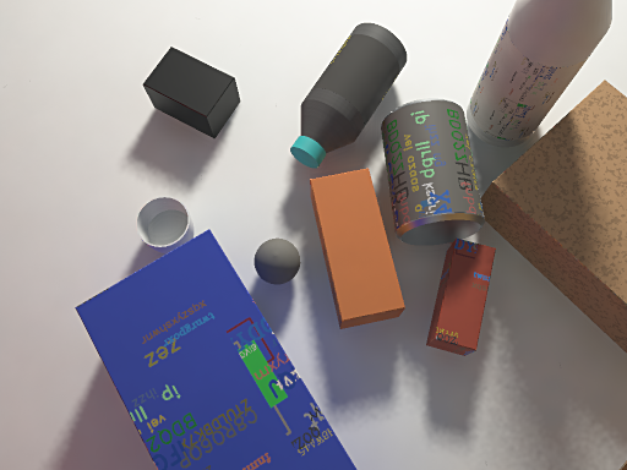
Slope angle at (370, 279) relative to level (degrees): 0 degrees
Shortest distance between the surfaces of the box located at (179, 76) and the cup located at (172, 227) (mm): 78 mm
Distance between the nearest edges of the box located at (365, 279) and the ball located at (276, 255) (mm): 22 mm
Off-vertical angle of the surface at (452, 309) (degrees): 90 degrees
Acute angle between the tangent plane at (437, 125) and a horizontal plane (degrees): 5 degrees
